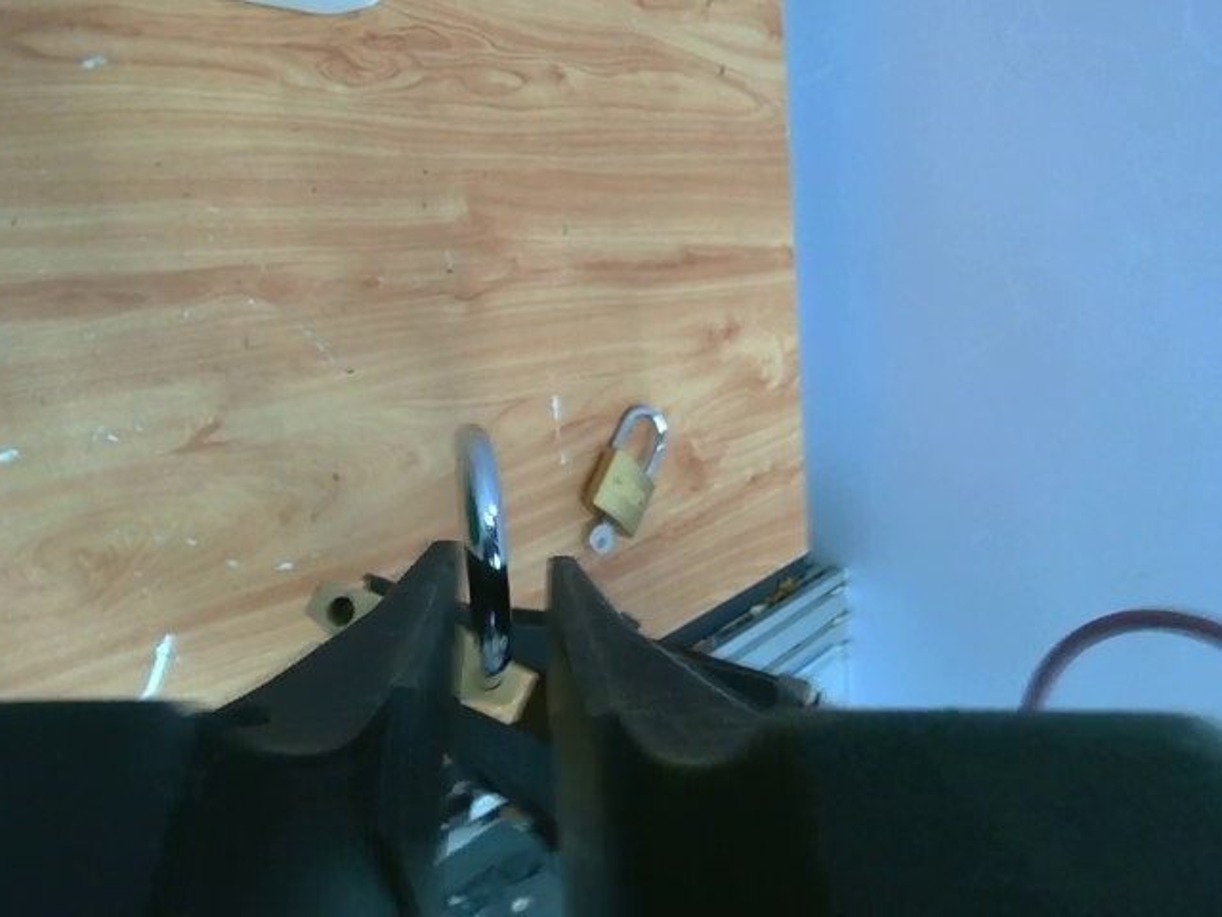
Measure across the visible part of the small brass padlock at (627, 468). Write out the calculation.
True size ≈ 10.4 cm
Endpoints: (596, 549), (652, 407)
Size in the image = √((652 - 596)² + (549 - 407)²) = 153 px
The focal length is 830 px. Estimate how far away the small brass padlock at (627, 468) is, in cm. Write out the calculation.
Depth = focal length · true size / size in the image = 830 · 10.4 / 153 = 56.4 cm
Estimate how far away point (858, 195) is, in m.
0.695
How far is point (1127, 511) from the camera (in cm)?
60.2
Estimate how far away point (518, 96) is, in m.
0.455
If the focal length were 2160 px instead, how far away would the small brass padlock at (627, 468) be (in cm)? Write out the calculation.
Depth = focal length · true size / size in the image = 2160 · 10.4 / 153 = 146.8 cm
